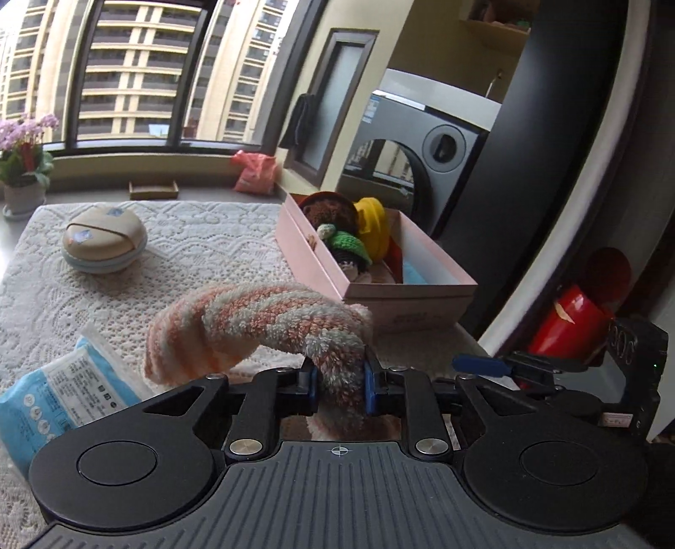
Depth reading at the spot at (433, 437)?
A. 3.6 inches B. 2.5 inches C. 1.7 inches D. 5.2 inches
B. 2.5 inches
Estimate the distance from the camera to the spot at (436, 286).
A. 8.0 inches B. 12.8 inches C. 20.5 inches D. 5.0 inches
B. 12.8 inches
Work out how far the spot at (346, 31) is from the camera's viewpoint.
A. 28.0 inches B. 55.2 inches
B. 55.2 inches
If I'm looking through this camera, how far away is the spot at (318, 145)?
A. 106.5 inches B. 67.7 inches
B. 67.7 inches
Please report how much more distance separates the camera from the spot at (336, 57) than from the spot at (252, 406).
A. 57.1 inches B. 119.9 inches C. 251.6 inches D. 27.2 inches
A. 57.1 inches
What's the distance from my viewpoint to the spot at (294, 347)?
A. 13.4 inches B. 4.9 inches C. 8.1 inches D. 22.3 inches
B. 4.9 inches
